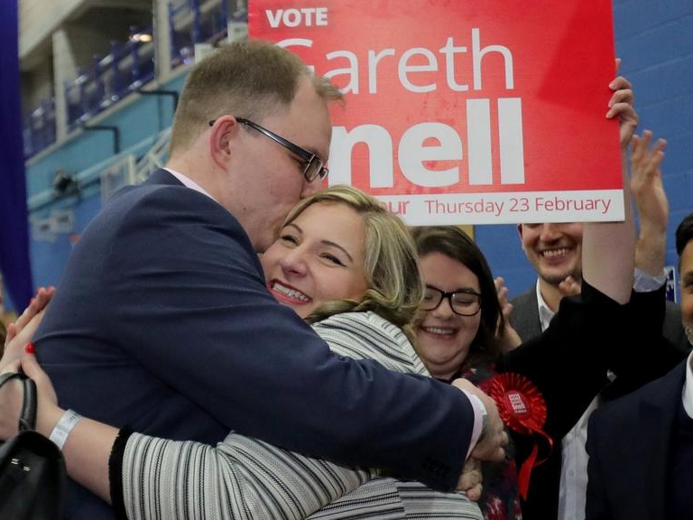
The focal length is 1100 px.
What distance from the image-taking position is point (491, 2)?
2454mm

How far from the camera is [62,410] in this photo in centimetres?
154

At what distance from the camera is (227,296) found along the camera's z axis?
1485mm

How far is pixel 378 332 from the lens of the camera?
1.73 m

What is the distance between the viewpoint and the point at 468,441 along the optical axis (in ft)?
5.24

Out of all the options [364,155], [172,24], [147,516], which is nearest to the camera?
[147,516]

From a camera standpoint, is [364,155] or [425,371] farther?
[364,155]

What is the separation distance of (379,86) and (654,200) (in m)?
0.80

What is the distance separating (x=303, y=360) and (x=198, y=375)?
0.15 metres

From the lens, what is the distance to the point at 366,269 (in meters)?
1.94

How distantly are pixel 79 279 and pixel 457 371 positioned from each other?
57.7 inches

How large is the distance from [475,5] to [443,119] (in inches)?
10.5

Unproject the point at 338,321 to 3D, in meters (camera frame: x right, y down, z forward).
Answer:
(-0.01, 0.10, 1.73)

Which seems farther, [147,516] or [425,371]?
[425,371]

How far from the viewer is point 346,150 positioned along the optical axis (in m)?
2.44

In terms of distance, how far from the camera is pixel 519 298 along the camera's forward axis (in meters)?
3.53

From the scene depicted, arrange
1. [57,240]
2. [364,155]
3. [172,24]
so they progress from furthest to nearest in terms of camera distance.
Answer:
[57,240]
[172,24]
[364,155]

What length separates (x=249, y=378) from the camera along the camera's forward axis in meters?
1.46

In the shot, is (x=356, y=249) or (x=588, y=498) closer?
(x=356, y=249)

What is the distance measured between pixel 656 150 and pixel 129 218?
1.70m

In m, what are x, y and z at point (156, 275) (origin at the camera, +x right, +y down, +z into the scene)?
(-0.26, 0.02, 1.49)

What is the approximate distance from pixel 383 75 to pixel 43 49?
14579mm

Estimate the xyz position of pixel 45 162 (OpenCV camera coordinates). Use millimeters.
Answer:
(-4396, -1430, 15931)
